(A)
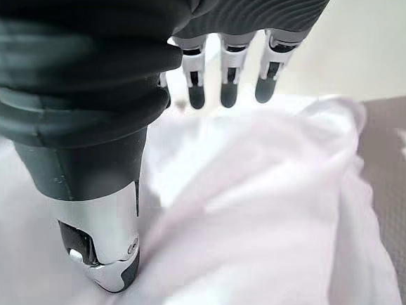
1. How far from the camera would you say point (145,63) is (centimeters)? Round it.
Approx. 5 centimeters
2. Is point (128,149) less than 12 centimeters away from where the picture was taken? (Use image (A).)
Yes
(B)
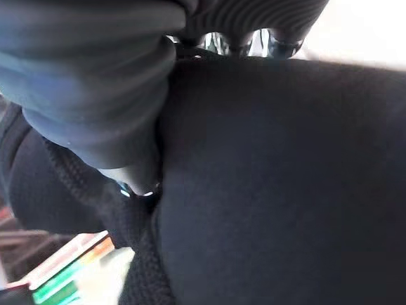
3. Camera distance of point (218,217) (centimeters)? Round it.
Approx. 7 centimeters
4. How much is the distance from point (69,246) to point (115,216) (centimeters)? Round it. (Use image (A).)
Approx. 2 centimeters
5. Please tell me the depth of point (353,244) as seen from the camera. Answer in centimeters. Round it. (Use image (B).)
Approx. 5 centimeters
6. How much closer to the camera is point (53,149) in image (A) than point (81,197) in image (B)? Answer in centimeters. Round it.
4 centimeters
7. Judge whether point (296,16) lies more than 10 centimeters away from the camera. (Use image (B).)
No
